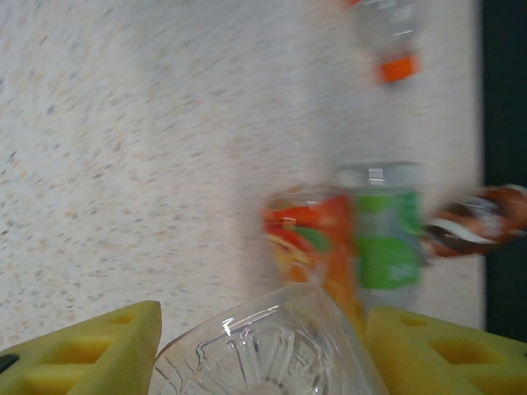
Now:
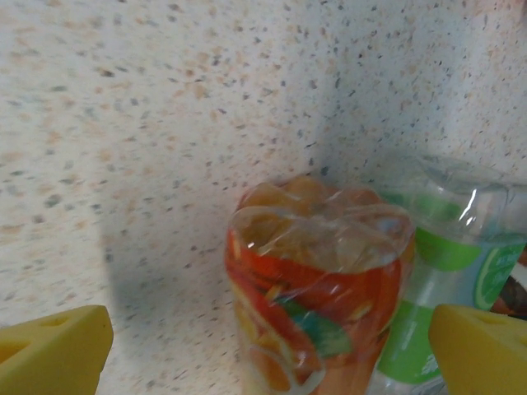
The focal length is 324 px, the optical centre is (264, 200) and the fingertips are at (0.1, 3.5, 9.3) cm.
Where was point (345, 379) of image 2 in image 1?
[336, 267]
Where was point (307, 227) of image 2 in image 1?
[295, 195]
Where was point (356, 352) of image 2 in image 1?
[335, 248]
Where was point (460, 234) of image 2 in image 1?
[375, 192]
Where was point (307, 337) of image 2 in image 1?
[309, 242]
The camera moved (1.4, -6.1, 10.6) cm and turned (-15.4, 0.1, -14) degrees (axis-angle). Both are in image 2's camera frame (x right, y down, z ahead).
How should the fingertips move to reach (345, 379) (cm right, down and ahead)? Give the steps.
In image 1: (336, 267)
Lens distortion: small
Without the rotation = (336, 267) rotated by (15.4, -0.1, 14) degrees = (326, 195)
Disparity in y = 195 - 379 = -184 px
Pixels from centre = 195 - 200 = -5 px
Depth = (focal length × move down - pixels from centre × move ahead) / disparity = (324 × (-6.1) - (-5) × 10.6) / (-184) = (-1976.4 - (-53)) / (-184) = -1923.4 / (-184) = 10.5 cm
Right of the camera = (x - centre x) × depth / focal length = (345 - 264) × 10.5 / 324 = 2.6 cm
Down from the camera = (y - centre y) × depth / focal length = (379 - 200) × 10.5 / 324 = 5.8 cm
From the fingertips = (right, down, depth) - fingertips = (2.6, 5.8, 10.5) - (0.1, 3.5, 9.3) = (2.5, 2.3, 1.2) cm
If I closed now, would that point be between the fingertips? no
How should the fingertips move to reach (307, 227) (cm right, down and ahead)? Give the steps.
In image 1: (295, 195)
Lens distortion: small
Without the rotation = (295, 195) rotated by (15.4, -0.1, 14) degrees = (307, 114)
Disparity in y = 114 - 227 = -113 px
Pixels from centre = 114 - 200 = -86 px
Depth = (focal length × move down - pixels from centre × move ahead) / disparity = (324 × (-6.1) - (-86) × 10.6) / (-113) = (-1976.4 - (-911.6)) / (-113) = -1064.8 / (-113) = 9.4 cm
Right of the camera = (x - centre x) × depth / focal length = (307 - 264) × 9.4 / 324 = 1.2 cm
Down from the camera = (y - centre y) × depth / focal length = (227 - 200) × 9.4 / 324 = 0.8 cm
From the fingertips = (right, down, depth) - fingertips = (1.2, 0.8, 9.4) - (0.1, 3.5, 9.3) = (1.1, -2.7, 0.1) cm
If I closed now, would that point be between the fingertips? no
